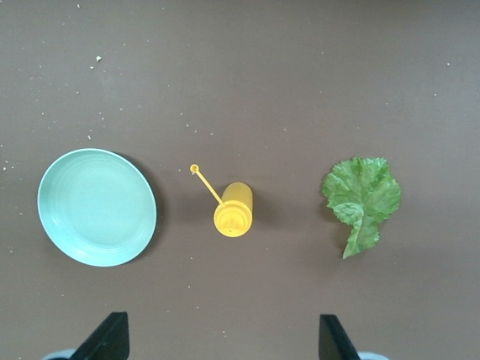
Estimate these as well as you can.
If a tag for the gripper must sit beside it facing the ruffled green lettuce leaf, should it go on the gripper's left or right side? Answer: right
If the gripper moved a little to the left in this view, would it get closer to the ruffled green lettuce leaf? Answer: no
